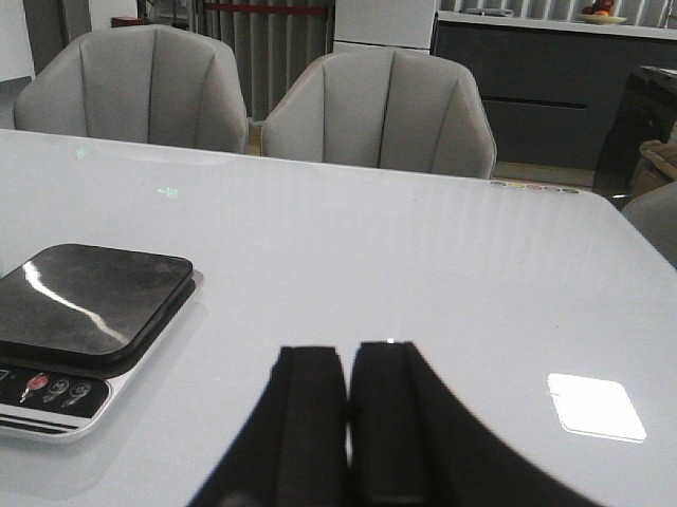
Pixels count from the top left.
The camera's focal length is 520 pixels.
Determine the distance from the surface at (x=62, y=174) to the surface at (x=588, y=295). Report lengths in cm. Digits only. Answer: 69.9
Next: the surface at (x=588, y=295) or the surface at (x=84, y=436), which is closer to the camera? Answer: surface at (x=84, y=436)
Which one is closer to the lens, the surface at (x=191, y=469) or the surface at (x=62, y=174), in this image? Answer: surface at (x=191, y=469)
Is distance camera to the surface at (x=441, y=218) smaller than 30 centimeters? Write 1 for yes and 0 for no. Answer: 0
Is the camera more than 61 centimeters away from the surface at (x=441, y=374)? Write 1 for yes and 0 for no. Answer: 0
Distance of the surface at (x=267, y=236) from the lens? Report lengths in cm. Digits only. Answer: 61.4
